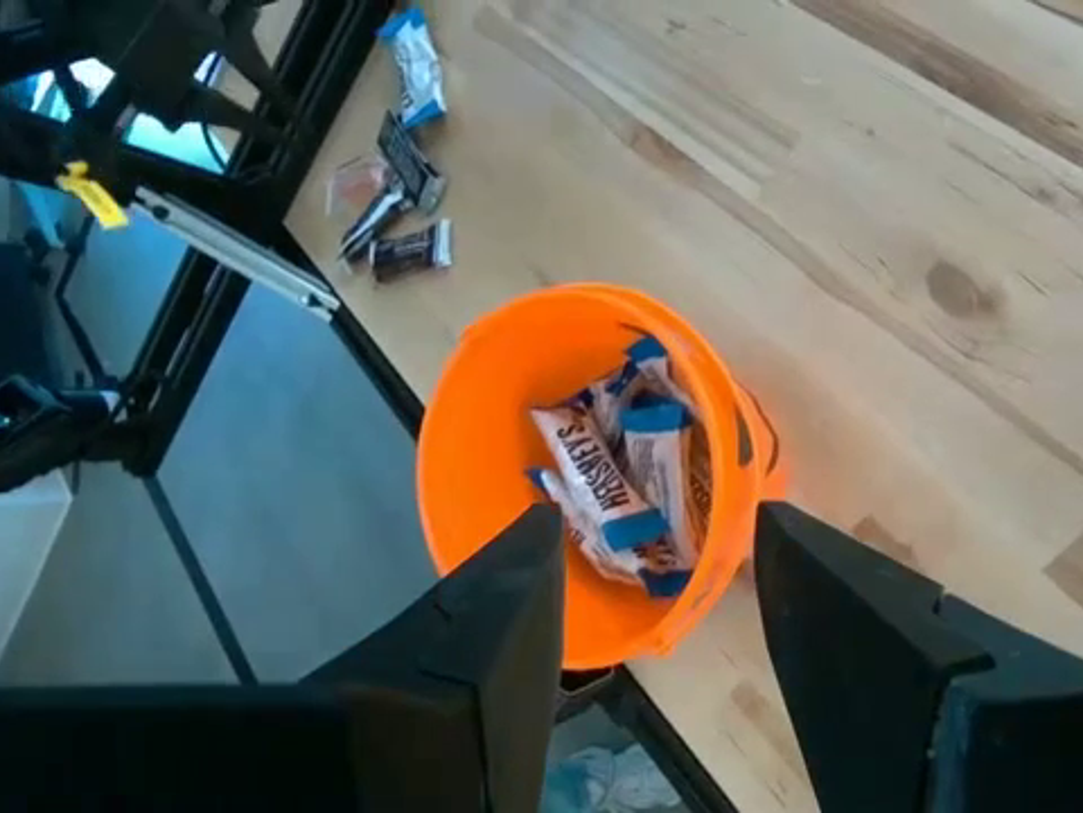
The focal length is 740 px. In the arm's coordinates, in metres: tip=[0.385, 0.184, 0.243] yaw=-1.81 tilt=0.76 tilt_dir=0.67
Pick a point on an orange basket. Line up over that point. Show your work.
Orange basket: at (544, 346)
Going straight down, the gripper lands at: (979, 486)
Gap right in the picture ≈ -0.162 m
Gap up in the picture ≈ 0.064 m
Picture right, in the arm's axes = (cos(yaw), sin(yaw)) = (cos(-1.81), sin(-1.81)) = (-0.237, -0.972)
Picture up, in the arm's axes = (-sin(yaw), cos(yaw)) = (0.972, -0.237)
Move = gap right × picture right + gap up × picture up = -0.162 × (-0.237, -0.972) + 0.064 × (0.972, -0.237) = (0.101, 0.142) m
Target = tip + move = (0.385, 0.184) + (0.101, 0.142) = (0.486, 0.326) m
Distance to move = √(0.101² + 0.142²) = 0.174 m
Already lined up (within 0.02 m)? 0.174 ≥ 0.02, so no
